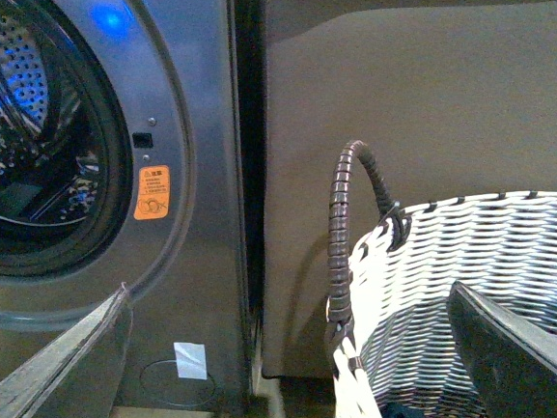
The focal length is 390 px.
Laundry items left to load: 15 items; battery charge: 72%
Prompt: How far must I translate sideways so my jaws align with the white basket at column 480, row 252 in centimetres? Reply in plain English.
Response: About 22.4 cm right.

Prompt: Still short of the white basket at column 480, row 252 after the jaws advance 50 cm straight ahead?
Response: no

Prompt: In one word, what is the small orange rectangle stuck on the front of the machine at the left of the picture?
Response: Sticker

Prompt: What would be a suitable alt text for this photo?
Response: A white basket with dark trim stands beside a grey front-loading laundry machine.

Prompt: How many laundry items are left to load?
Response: 15 items

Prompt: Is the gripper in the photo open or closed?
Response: It is open

